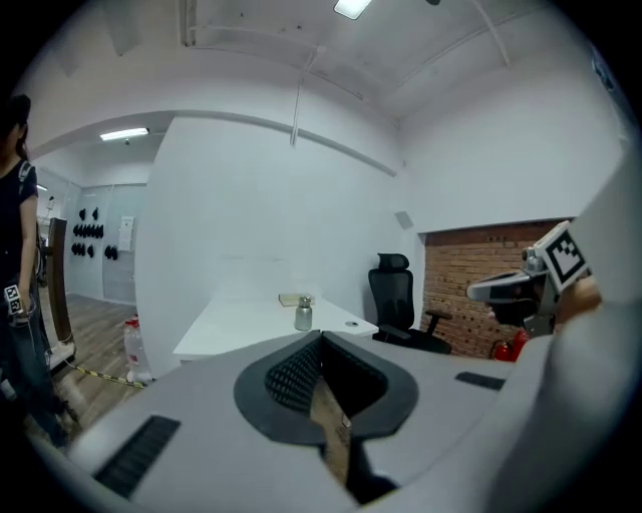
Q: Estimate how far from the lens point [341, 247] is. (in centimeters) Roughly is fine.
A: 131
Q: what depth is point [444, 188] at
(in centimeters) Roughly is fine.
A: 128
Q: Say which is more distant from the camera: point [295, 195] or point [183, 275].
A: point [295, 195]
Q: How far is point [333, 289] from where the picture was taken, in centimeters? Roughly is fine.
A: 126
